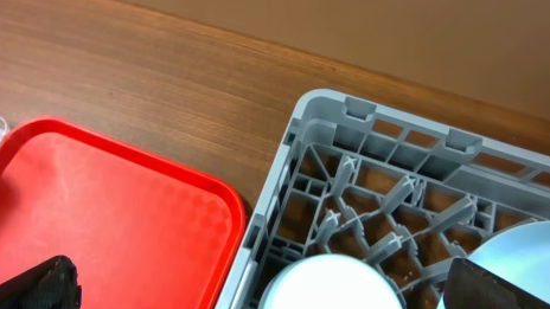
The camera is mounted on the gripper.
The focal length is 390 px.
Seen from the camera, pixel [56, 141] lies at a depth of 440 millimeters.
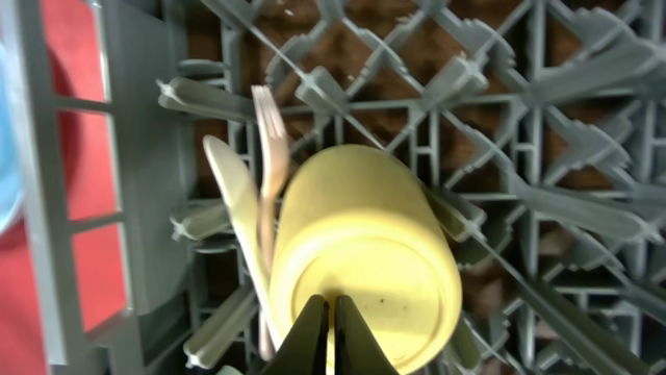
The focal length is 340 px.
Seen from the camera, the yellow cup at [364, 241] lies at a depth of 120 millimeters.
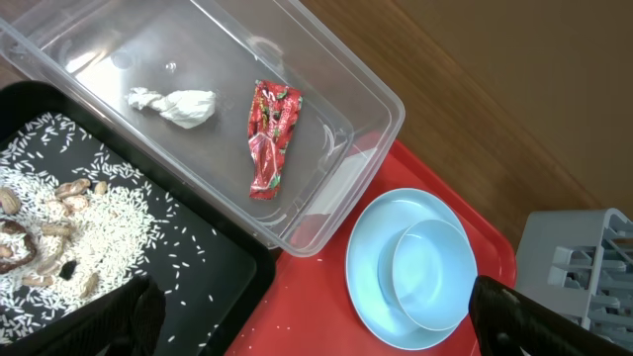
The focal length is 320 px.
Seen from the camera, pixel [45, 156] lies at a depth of 280 millimeters.
